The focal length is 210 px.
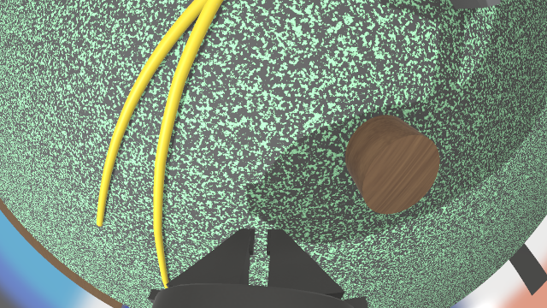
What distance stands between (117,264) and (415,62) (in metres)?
0.30

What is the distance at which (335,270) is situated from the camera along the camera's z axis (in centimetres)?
16.0

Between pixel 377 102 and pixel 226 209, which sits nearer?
pixel 377 102

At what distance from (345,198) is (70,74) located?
187mm

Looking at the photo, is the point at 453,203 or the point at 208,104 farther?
the point at 453,203

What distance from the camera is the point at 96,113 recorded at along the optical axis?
0.10m

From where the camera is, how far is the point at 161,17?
76mm

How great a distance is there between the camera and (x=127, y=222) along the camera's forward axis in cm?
13.5

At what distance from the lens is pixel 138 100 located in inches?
3.54

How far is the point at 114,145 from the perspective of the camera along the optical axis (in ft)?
0.32

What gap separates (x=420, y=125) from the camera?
0.330 feet

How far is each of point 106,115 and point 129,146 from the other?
2.4 centimetres

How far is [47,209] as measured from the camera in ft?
0.45

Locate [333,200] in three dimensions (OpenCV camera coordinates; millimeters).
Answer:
(36, 28, 123)

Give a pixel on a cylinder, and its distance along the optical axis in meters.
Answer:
(392, 163), 0.081 meters

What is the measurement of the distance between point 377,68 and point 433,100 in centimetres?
4.2

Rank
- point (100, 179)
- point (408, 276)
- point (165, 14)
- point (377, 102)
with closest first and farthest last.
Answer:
point (165, 14) < point (377, 102) < point (100, 179) < point (408, 276)

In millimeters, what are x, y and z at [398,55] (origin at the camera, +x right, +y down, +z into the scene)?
(61, -47, 84)
